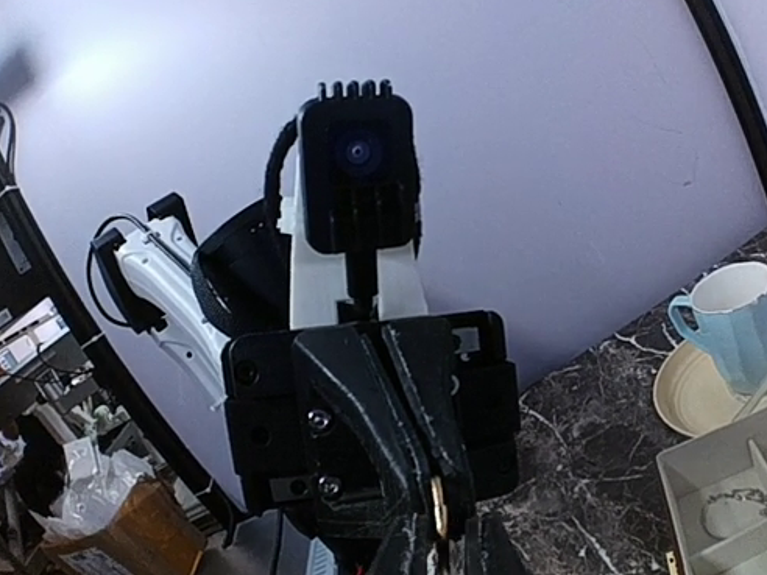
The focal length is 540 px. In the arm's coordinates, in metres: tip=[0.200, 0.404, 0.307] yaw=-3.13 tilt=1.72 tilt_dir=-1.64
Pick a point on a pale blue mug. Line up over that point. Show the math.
Pale blue mug: pixel (735, 320)
Going straight down, the gripper lands: below the picture
Gap right in the picture ≈ 0.178 m
Gap up in the picture ≈ 0.304 m
Picture right, in the arm's axes = (cos(yaw), sin(yaw)) = (cos(-3.13), sin(-3.13)) = (-1.000, -0.012)
Picture up, in the arm's axes = (-sin(yaw), cos(yaw)) = (0.012, -1.000)
Move = gap right × picture right + gap up × picture up = 0.178 × (-1.000, -0.012) + 0.304 × (0.012, -1.000) = (-0.174, -0.306) m
Target = tip + move = (0.200, 0.404) + (-0.174, -0.306) = (0.026, 0.098) m
Distance to move = √((-0.174)² + (-0.306)²) = 0.352 m
Lined up before moving (within 0.02 m)? 0.352 ≥ 0.02, so no
